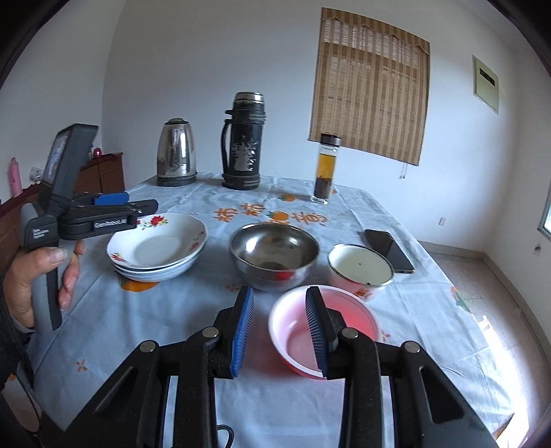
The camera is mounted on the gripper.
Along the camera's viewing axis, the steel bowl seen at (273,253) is 13 in out.
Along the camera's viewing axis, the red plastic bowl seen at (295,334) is 9 in out.
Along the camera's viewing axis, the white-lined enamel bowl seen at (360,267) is 14 in out.
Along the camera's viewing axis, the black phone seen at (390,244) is 17 in out.
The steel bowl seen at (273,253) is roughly 5 in across.
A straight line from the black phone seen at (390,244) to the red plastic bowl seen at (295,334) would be 13 in long.
